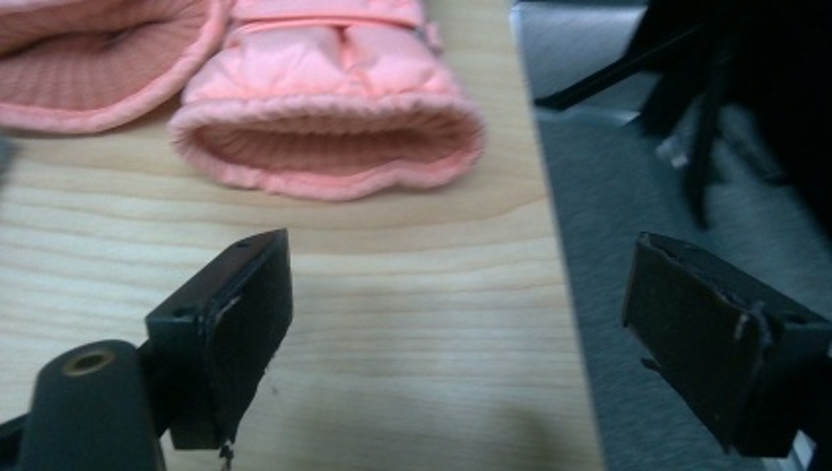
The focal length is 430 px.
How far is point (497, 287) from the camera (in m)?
0.14
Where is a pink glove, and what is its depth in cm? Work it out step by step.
Position in the image: (328, 114)
Opposite edges: (183, 100), (468, 100)
Size in the image = 468 − 183 = 285 px
True size ≈ 8.7 cm
Distance = focal length × true size ÷ size in the image = 430 × 8.7 ÷ 285 = 13.1 cm
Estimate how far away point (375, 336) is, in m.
0.13
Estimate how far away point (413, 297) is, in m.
0.14
